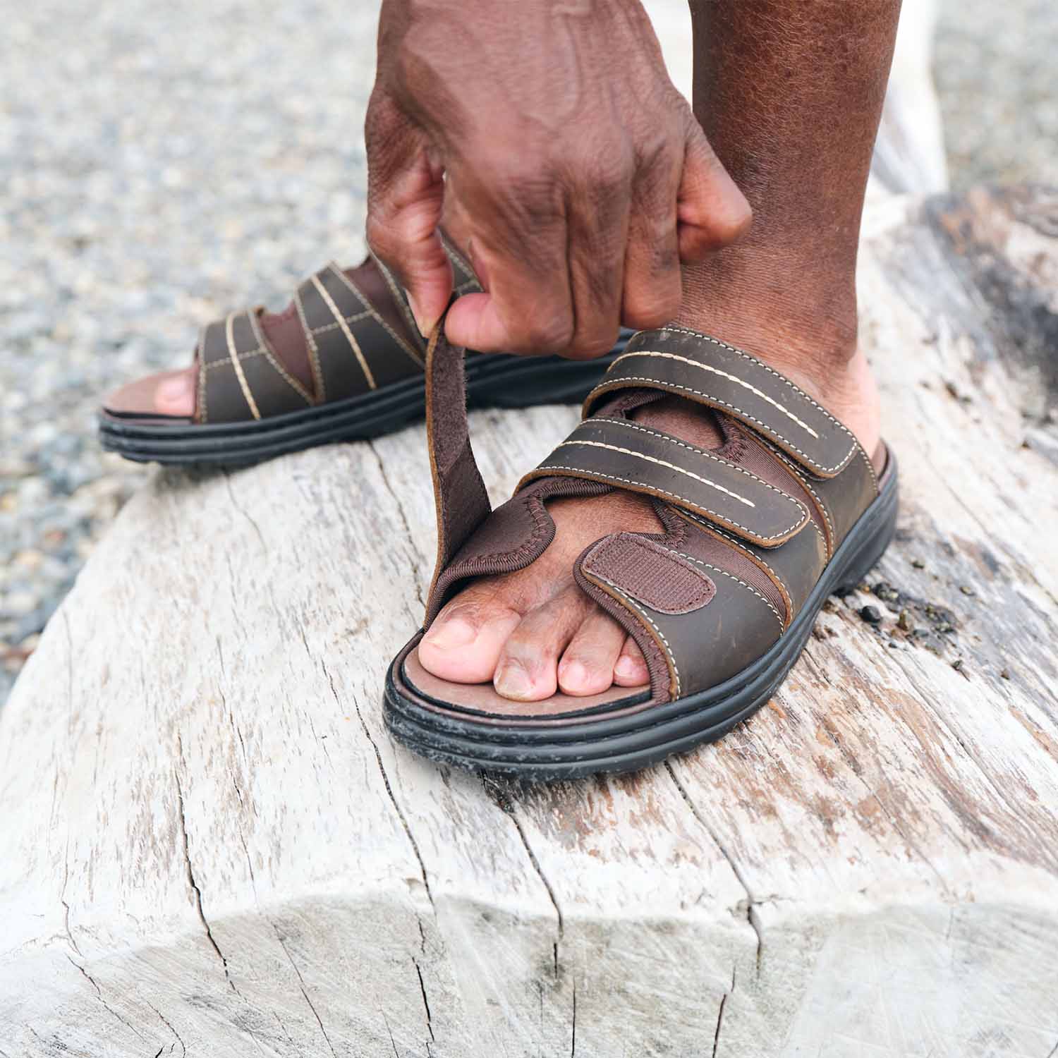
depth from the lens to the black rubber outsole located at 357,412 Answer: 78.8 cm, roughly.
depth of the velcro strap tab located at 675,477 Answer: 59.3 cm, roughly.
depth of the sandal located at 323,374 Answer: 77.7 cm, roughly.
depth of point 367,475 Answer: 77.1 cm, roughly.
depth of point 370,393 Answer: 78.8 cm, roughly.
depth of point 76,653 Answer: 70.5 cm, roughly.
